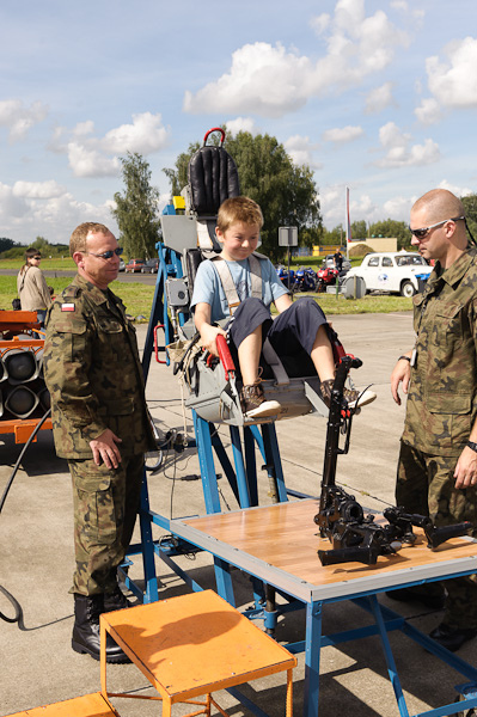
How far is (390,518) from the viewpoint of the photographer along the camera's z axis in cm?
297

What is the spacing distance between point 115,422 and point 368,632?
1.56m

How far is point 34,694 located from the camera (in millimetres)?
3291

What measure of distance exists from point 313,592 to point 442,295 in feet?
5.72

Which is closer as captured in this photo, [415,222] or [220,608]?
[220,608]

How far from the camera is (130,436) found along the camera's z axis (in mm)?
3771

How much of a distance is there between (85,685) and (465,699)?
65.7 inches

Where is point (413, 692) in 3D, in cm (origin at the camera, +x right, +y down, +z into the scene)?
(79, 151, 332)

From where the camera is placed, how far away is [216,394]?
145 inches

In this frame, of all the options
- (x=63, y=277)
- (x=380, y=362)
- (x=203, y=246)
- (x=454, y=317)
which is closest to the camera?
(x=454, y=317)

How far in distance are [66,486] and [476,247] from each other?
4.20 meters

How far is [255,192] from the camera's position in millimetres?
59219

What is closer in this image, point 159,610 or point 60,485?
point 159,610

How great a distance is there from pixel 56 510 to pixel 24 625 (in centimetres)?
183

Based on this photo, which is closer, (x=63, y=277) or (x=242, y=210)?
(x=242, y=210)

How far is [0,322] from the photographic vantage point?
24.4 feet

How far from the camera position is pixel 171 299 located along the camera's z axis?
5562 mm

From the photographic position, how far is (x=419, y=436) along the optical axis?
3703 millimetres

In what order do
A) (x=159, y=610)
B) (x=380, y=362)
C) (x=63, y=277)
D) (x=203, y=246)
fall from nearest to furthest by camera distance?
(x=159, y=610), (x=203, y=246), (x=380, y=362), (x=63, y=277)

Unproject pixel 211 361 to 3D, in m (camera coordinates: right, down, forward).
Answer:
(-0.14, 0.02, 3.85)

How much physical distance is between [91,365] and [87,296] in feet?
1.10

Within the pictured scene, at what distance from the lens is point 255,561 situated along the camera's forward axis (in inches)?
109

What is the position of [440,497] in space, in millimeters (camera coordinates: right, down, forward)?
(982, 677, 3580)
